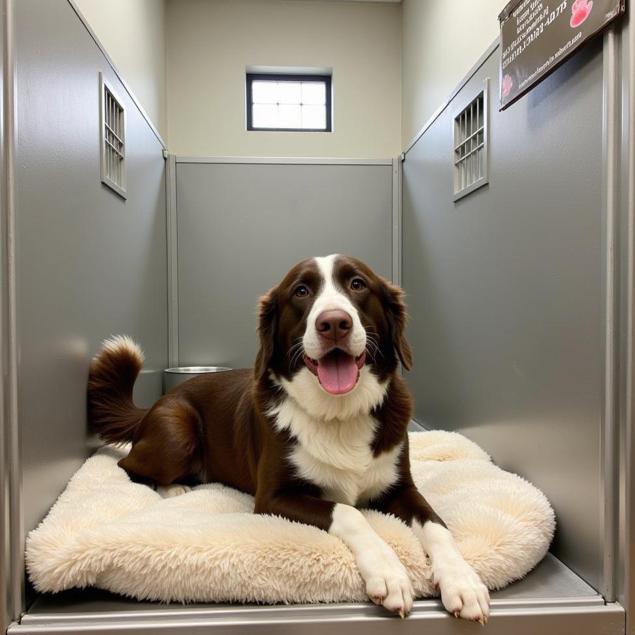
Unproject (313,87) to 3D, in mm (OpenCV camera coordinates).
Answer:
(-36, -1903, 4647)

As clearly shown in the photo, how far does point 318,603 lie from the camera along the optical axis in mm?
1122

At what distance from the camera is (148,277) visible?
2.67 metres

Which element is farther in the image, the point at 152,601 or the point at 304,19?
the point at 304,19

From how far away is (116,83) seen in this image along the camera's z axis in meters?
2.09

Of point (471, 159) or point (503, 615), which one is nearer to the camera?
point (503, 615)

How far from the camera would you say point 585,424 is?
1.23 meters

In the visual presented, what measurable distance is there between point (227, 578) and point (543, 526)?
2.34ft

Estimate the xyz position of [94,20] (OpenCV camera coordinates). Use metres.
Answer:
(-0.94, -1.26, 2.36)

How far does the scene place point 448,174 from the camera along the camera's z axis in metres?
2.31

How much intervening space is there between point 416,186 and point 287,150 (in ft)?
6.07

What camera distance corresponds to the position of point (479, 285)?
1932 millimetres

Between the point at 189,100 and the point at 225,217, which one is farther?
the point at 189,100

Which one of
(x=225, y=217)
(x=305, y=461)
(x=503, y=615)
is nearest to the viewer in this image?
(x=503, y=615)

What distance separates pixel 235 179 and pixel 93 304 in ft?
5.17

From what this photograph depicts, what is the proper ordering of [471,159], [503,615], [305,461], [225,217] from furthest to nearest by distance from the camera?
[225,217], [471,159], [305,461], [503,615]

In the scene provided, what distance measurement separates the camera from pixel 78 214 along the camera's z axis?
5.30 ft

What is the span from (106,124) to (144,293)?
0.84 metres

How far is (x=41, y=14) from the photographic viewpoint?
1314 mm

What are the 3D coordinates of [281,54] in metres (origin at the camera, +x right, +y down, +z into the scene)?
(-0.28, -2.08, 4.44)

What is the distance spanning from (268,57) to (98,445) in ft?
11.7

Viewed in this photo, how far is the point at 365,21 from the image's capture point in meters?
4.44

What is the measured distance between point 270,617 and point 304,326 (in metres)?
0.65
